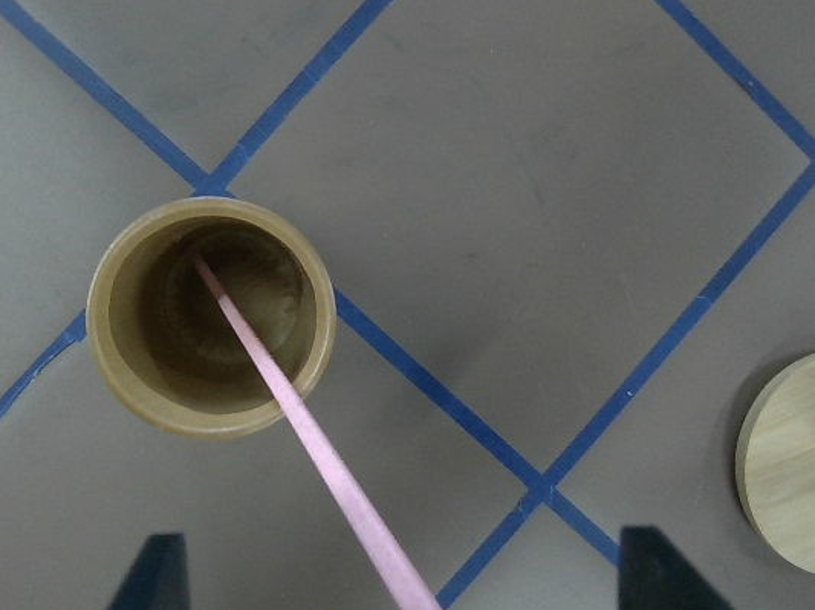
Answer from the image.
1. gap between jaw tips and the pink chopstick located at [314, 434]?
62 millimeters
